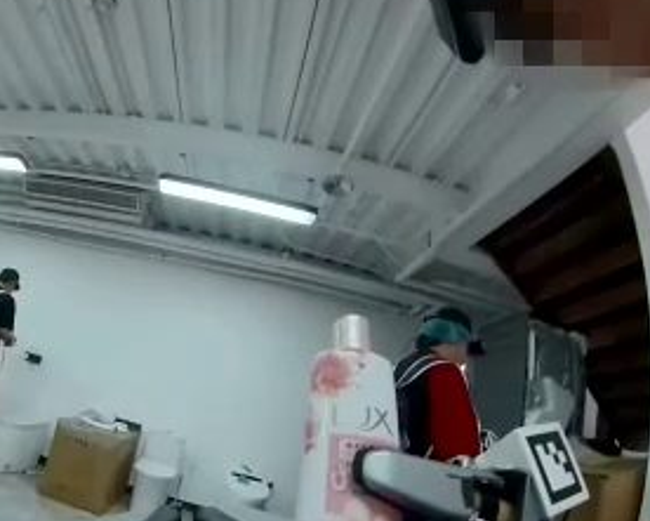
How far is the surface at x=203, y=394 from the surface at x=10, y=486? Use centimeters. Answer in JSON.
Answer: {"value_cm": 203.8}
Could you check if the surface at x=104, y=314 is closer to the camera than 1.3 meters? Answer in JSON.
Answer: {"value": false}
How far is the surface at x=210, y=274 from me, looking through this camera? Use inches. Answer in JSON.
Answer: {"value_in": 148.7}
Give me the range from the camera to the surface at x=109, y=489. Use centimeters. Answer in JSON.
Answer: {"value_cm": 198.1}
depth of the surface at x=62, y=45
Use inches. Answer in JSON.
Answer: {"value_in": 66.7}
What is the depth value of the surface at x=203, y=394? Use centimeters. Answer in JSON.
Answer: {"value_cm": 326.4}
